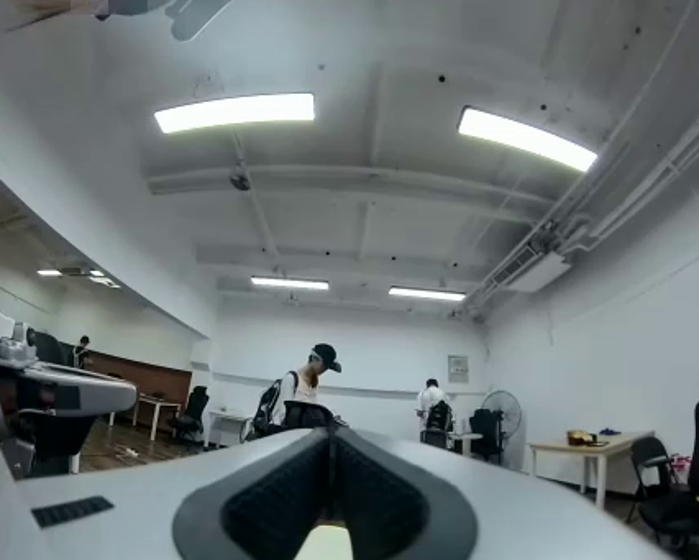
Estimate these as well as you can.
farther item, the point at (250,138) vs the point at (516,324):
The point at (516,324).
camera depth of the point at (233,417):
3.81 m.
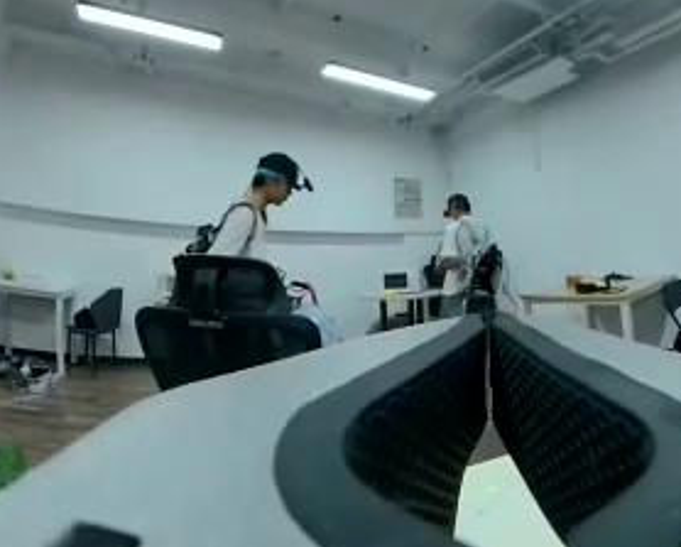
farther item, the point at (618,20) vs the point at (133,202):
The point at (133,202).
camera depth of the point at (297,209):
4.51 m.
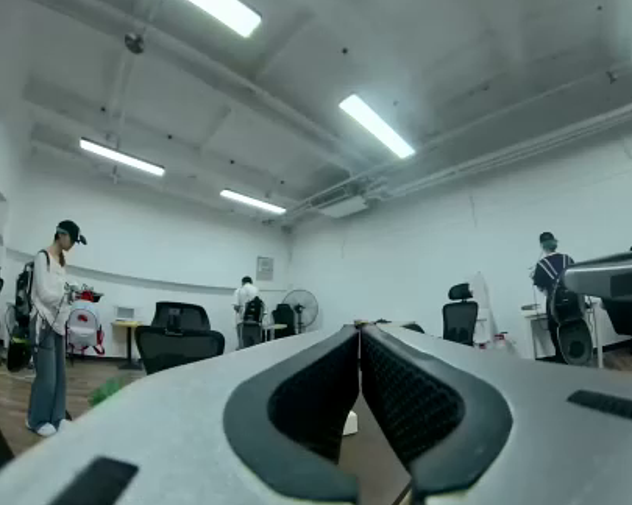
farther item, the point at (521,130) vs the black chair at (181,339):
The point at (521,130).
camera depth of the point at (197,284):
4.46 m.
